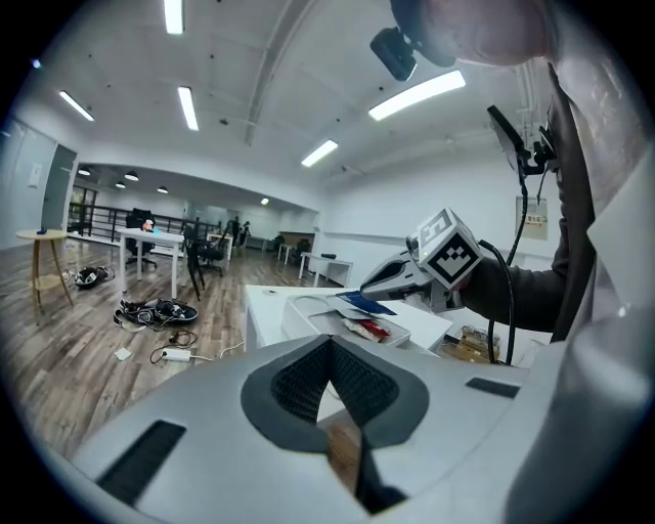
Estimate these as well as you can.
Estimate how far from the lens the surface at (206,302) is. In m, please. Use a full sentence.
The distance from the camera to the surface at (206,302) is 1.61 m.
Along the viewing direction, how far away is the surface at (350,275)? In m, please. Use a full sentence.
The scene depth at the surface at (350,275) is 3.83 m.
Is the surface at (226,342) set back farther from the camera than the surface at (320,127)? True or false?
False
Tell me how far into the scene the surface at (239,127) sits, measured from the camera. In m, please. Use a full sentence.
The estimated depth of the surface at (239,127) from the camera is 2.69 m.
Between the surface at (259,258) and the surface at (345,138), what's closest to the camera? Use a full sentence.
In the comparison between the surface at (259,258) and the surface at (345,138), the closer to the camera is the surface at (345,138).
